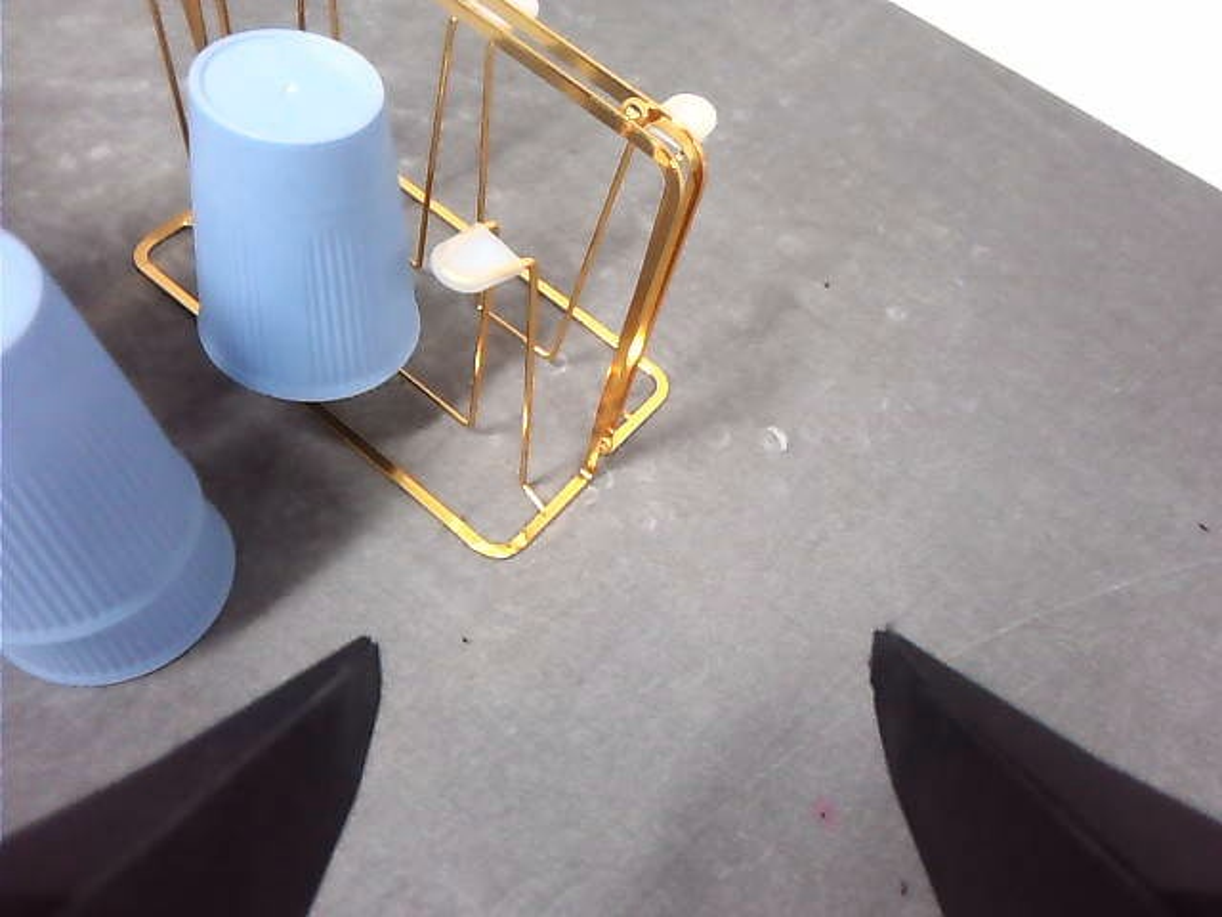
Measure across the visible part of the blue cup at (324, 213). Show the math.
Physical size ≈ 6.5 cm
Edge pixels: (195, 220), (401, 209)
Apparent size = sqrt((401 - 195)^2 + (220 - 209)^2) = 206 px
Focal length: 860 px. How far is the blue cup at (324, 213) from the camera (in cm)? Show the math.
Distance = focal length * physical size / apparent size = 860 * 6.5 / 206 = 27.1 cm
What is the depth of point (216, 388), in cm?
37.0
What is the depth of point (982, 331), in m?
0.48
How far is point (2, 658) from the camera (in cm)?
30.1
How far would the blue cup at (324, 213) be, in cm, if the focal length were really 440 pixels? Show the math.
Distance = focal length * physical size / apparent size = 440 * 6.5 / 206 = 13.9 cm
